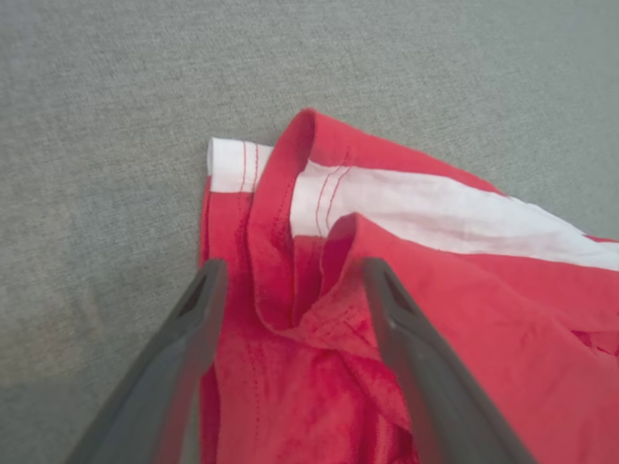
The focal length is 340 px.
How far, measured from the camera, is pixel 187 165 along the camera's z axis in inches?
5.33

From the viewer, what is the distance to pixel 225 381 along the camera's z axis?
12.3 cm

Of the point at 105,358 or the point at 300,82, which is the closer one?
the point at 105,358

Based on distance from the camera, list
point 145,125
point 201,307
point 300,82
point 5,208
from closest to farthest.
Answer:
1. point 201,307
2. point 5,208
3. point 145,125
4. point 300,82

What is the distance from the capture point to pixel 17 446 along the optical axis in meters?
0.097

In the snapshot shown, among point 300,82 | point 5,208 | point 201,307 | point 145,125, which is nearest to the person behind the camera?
point 201,307

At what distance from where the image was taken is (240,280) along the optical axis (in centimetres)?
13.4

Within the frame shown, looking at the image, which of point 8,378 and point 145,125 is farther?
point 145,125

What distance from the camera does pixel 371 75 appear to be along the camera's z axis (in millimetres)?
194

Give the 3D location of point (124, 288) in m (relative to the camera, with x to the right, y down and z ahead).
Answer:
(-0.065, 0.020, 0.118)

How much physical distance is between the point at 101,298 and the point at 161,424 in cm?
7.2

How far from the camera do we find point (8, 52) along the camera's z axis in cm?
11.3

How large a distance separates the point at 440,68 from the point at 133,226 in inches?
8.33

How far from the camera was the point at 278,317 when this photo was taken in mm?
131

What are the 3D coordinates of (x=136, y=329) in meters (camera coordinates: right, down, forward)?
(-0.061, 0.034, 0.118)

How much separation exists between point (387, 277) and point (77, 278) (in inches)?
3.95

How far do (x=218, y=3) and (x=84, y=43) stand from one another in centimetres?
6.3

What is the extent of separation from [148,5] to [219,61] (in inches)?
1.36

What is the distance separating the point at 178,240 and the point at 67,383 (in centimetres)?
5.9

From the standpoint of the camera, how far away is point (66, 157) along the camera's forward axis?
11.6 centimetres

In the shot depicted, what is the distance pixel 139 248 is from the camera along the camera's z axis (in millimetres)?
122

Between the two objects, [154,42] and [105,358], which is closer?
[105,358]

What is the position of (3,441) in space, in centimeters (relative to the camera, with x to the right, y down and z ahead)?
(-9.3, 6.4, 9.5)
